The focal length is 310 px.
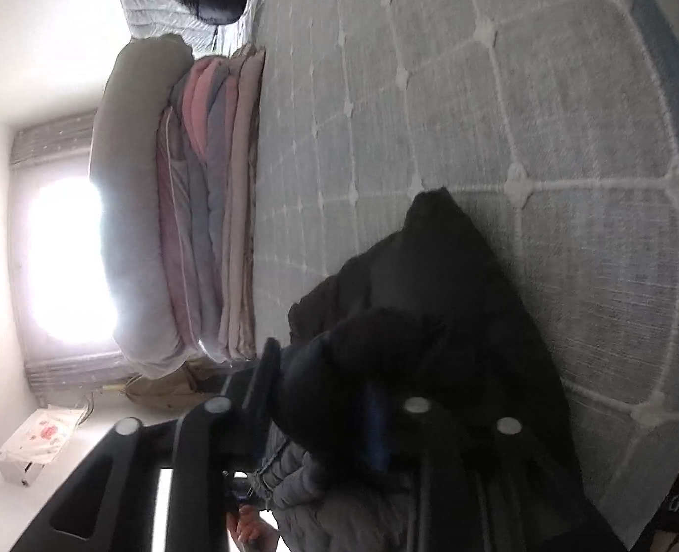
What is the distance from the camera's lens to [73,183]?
188.3cm

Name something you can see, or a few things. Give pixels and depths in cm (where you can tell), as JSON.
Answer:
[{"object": "white box", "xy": [39, 441]}, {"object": "bed cover", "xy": [539, 89], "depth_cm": 7.9}]

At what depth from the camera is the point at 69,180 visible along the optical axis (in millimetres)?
1858

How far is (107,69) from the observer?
143.4 centimetres

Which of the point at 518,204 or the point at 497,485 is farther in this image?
the point at 518,204

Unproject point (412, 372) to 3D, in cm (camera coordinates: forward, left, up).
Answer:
(10.2, -2.6, -3.4)

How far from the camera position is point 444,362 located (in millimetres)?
102

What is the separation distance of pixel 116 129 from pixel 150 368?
2.298 feet

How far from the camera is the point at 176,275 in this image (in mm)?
697

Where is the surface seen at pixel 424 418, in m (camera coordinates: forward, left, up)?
(0.071, -0.022, -0.037)

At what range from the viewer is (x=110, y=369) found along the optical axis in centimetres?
208.0

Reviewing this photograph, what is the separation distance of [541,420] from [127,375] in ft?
9.73

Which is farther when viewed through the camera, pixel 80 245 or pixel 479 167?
pixel 80 245

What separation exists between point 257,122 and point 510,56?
546 millimetres

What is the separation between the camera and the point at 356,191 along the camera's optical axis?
0.23 m

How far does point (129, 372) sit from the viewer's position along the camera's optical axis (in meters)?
2.16

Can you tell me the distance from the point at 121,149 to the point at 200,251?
1.030ft

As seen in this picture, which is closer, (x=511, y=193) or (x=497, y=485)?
(x=497, y=485)
